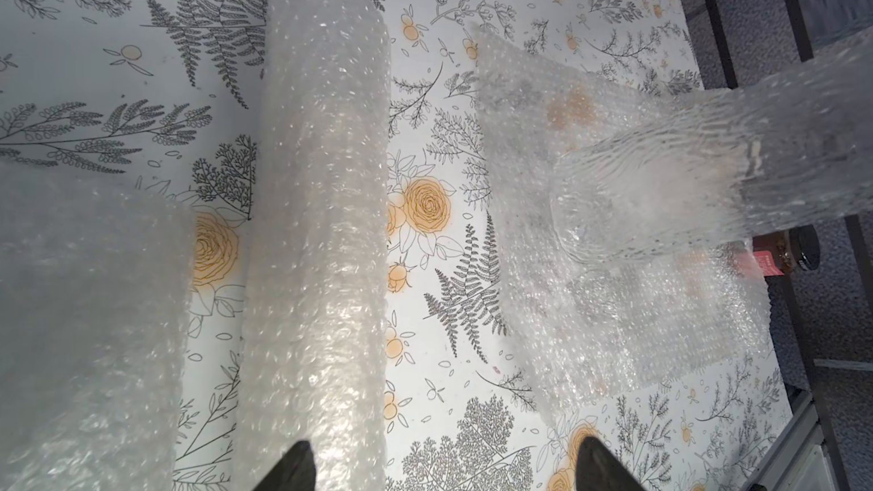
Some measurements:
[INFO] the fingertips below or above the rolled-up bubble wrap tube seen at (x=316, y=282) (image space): below
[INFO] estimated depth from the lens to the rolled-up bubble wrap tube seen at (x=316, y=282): 17.5 centimeters
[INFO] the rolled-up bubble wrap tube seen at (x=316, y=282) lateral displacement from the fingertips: 5.7 centimeters to the left
